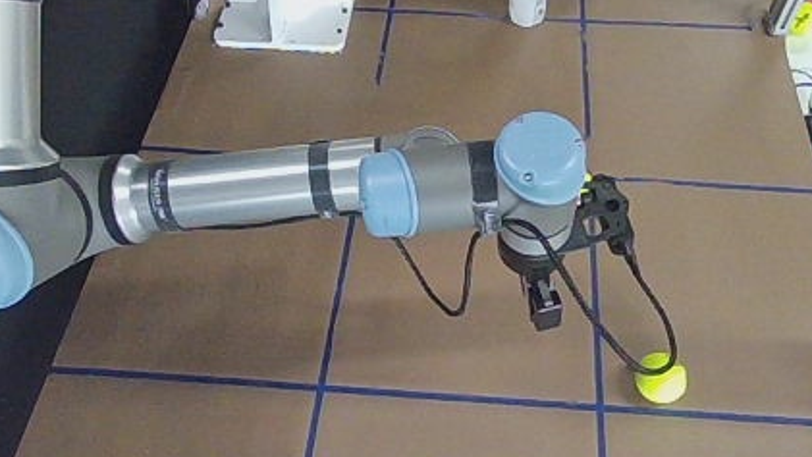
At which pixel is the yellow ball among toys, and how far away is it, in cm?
(805, 20), 154.7 cm
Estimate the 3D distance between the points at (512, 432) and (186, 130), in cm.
78.3
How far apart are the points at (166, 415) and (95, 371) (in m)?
0.134
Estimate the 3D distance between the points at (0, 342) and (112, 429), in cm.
24.5
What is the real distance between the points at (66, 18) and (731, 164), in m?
1.147
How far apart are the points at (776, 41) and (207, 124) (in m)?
1.112
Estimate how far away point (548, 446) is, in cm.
97.6
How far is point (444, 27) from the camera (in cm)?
144.8
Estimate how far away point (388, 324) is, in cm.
107.8
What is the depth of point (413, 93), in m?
1.346
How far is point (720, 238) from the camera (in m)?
1.168
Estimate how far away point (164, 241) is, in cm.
116.2
